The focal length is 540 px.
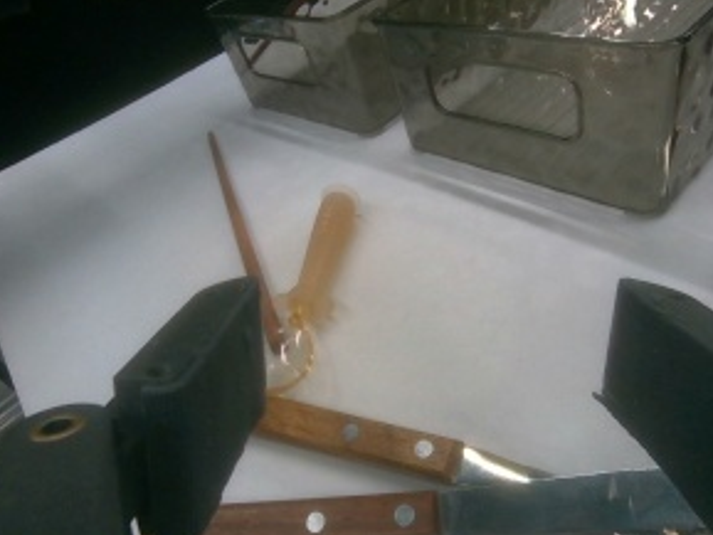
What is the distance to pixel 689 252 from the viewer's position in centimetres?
20.3

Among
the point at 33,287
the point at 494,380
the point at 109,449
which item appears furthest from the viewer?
the point at 33,287

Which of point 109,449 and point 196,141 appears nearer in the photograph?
point 109,449

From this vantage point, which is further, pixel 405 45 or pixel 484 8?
pixel 484 8

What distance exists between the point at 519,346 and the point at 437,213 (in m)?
0.09

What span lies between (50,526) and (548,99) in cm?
22.2

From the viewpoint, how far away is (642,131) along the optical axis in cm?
19.6

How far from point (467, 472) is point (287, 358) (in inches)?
3.69

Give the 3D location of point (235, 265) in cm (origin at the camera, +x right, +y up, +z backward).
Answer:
(-6.3, 0.1, -28.8)

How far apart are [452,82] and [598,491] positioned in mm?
189

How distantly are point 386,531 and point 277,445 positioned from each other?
0.195 ft

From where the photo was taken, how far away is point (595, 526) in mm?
139

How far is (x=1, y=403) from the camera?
1.30 meters

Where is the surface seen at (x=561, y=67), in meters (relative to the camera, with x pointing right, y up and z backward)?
(0.079, 0.077, -0.204)

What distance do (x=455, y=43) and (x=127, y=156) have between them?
30.1 cm

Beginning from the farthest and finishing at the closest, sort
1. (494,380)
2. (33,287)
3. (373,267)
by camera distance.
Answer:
(33,287), (373,267), (494,380)

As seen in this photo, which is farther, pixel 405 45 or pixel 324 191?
pixel 324 191

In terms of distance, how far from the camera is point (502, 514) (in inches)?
5.76

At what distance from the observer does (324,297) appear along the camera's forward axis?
0.25 m

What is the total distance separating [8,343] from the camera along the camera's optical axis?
11.69 inches

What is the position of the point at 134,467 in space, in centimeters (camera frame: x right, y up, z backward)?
(-2.7, -2.4, -6.6)

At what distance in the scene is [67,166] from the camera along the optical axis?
457mm

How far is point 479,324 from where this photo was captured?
0.690 ft
